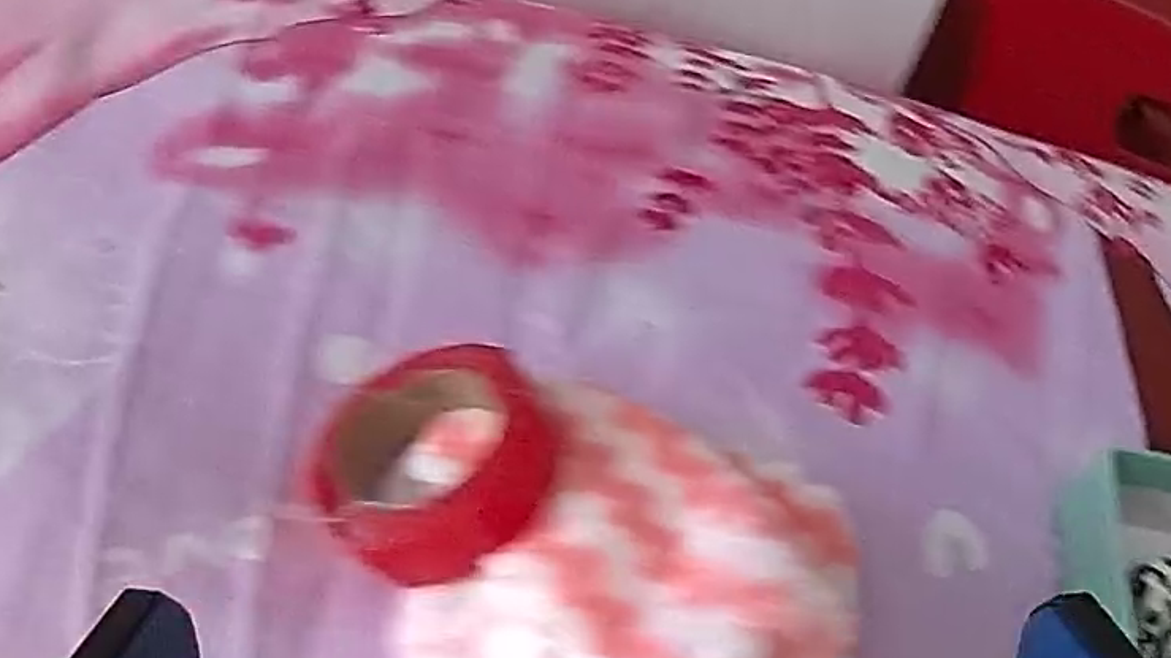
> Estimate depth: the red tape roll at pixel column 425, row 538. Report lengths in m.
approx. 0.179 m
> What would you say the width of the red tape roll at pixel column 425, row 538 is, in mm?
approx. 49 mm
